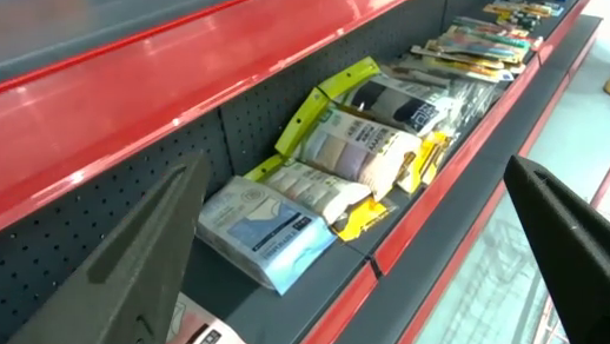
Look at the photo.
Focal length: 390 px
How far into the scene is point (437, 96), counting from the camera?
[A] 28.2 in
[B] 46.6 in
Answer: A
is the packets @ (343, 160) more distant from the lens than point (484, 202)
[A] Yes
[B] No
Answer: B
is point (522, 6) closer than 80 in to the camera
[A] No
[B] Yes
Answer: B
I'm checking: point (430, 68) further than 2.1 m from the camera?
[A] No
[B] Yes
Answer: A
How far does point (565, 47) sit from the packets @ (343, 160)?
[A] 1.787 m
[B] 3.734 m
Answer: A
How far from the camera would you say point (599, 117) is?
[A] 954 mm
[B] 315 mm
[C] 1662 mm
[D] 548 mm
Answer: C
